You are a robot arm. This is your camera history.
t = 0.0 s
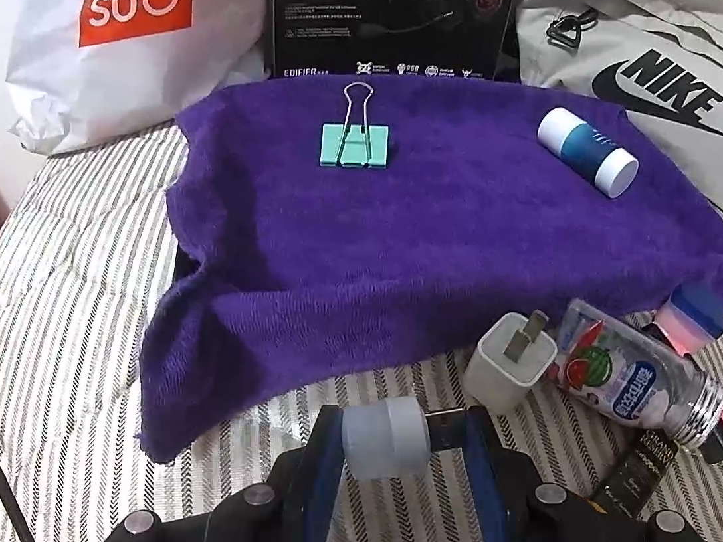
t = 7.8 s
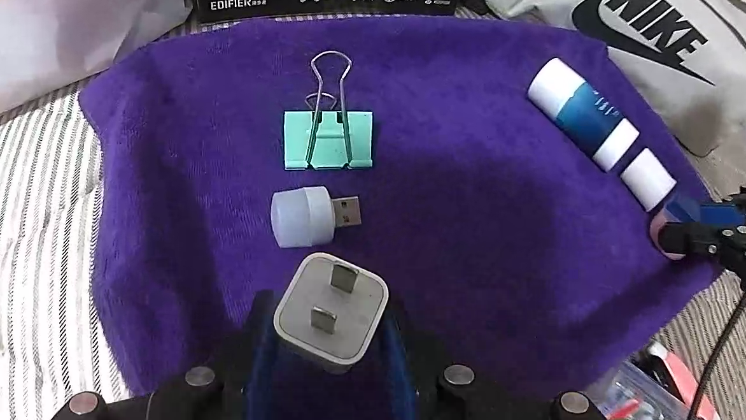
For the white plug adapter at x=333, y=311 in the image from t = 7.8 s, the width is 1 inch.
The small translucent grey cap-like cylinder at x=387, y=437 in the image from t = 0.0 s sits 4 inches from the camera.
